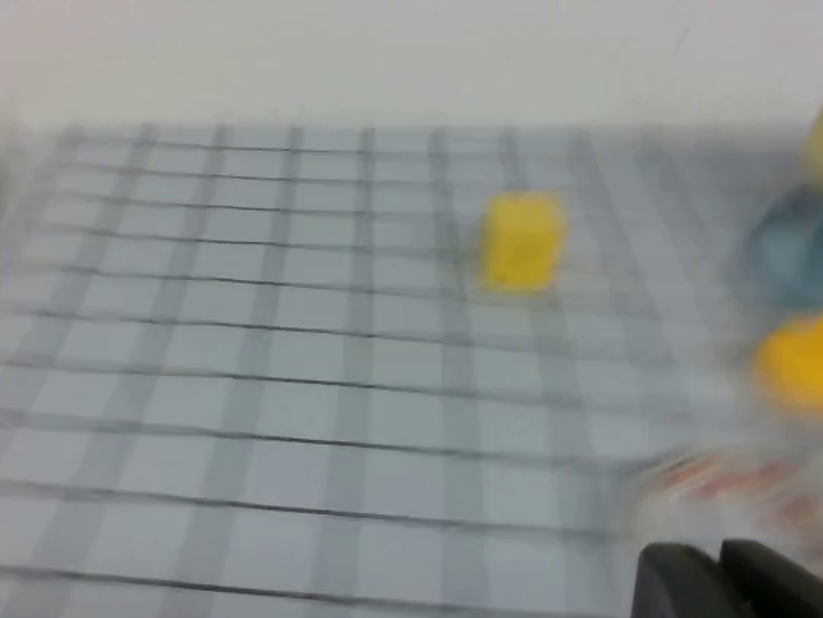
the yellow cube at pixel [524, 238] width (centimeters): 4.2
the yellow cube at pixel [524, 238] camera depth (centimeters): 47.3
